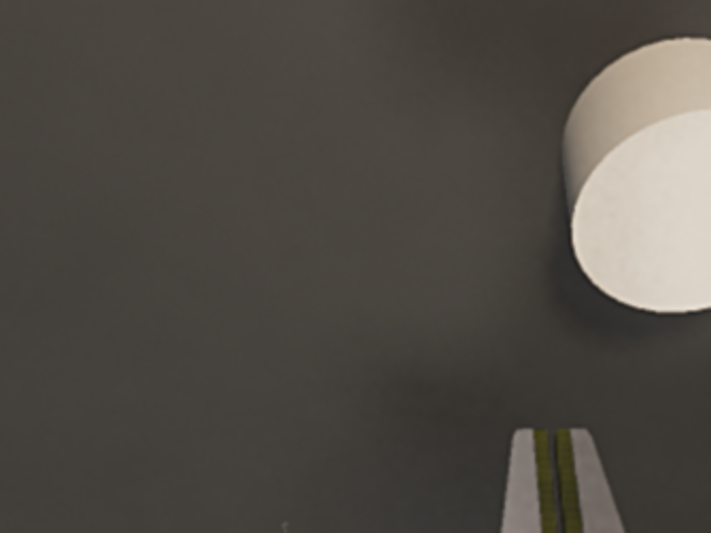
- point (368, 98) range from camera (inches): 7.8
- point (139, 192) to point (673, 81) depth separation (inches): 2.5
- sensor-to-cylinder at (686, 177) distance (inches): 6.3
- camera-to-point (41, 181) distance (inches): 8.9
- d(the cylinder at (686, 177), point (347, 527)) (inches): 8.7
